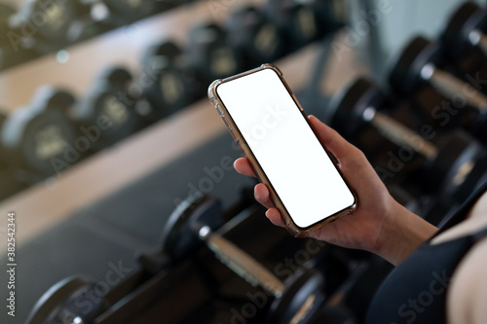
> What's the depth to the dumbbell at pixel (240, 262)?
A) 41 cm
B) 89 cm
C) 60 cm
B
> Estimate the real-world distance between the smartphone at pixel (282, 148) and the dumbbell handle at pixel (242, 263).
A) 100 cm
B) 25 cm
C) 50 cm
B
> how far the black dumbbell head at pixel (108, 108) from the dumbbell at pixel (240, 262)
A) 42 cm
B) 29 cm
A
